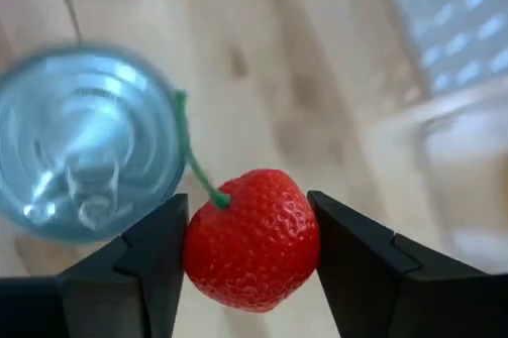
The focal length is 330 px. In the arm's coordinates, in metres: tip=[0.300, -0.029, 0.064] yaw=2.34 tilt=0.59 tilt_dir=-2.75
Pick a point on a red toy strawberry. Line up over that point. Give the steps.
Red toy strawberry: at (254, 240)
Spot straight below the gripper: (254, 210)
Error right in the image ~ -0.008 m
Error up in the image ~ -0.009 m
Image right, in the arm's axes = (cos(yaw), sin(yaw)) = (cos(2.34), sin(2.34)) = (-0.696, 0.718)
Image up, in the arm's axes = (-sin(yaw), cos(yaw)) = (-0.718, -0.696)
Move = error right * image right + error up * image up = -0.008 * (-0.696, 0.718) + (-0.009) * (-0.718, -0.696) = (0.012, 0.001) m
Goal = tip + move = (0.300, -0.029) + (0.012, 0.001) = (0.312, -0.028) m
Distance to move = sqrt(0.012**2 + 0.001**2) = 0.012 m
Lined up before the move (within 0.02 m)? 0.012 < 0.02, so yes
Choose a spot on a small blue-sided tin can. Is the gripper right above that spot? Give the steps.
Small blue-sided tin can: at (75, 139)
Spot straight below the gripper: (254, 210)
Error right in the image ~ -0.065 m
Error up in the image ~ 0.029 m
Image right, in the arm's axes = (cos(yaw), sin(yaw)) = (cos(2.34), sin(2.34)) = (-0.696, 0.718)
Image up, in the arm's axes = (-sin(yaw), cos(yaw)) = (-0.718, -0.696)
Move = error right * image right + error up * image up = -0.065 * (-0.696, 0.718) + 0.029 * (-0.718, -0.696) = (0.024, -0.067) m
Goal = tip + move = (0.300, -0.029) + (0.024, -0.067) = (0.324, -0.096) m
Distance to move = sqrt(0.024**2 + (-0.067)**2) = 0.071 m
Lined up (within 0.02 m)? 0.071 >= 0.02, so no
